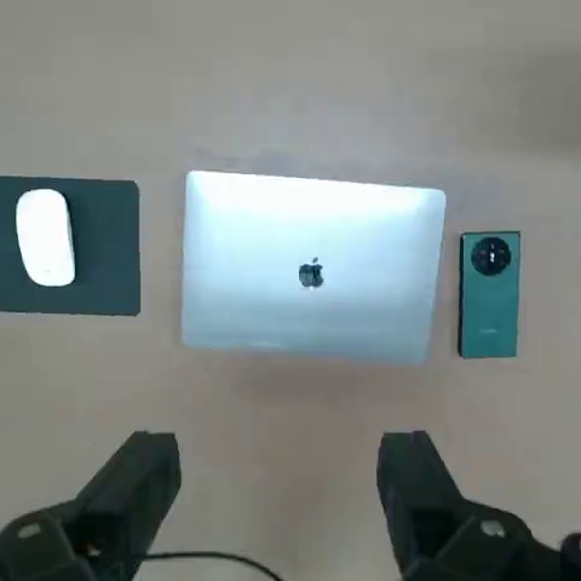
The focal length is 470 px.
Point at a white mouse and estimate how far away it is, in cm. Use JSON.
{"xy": [44, 226], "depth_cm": 53.3}
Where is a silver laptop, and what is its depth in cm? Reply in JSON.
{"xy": [317, 266], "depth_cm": 55.8}
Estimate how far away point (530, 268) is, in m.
0.574
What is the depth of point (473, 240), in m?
0.560
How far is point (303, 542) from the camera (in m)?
0.630
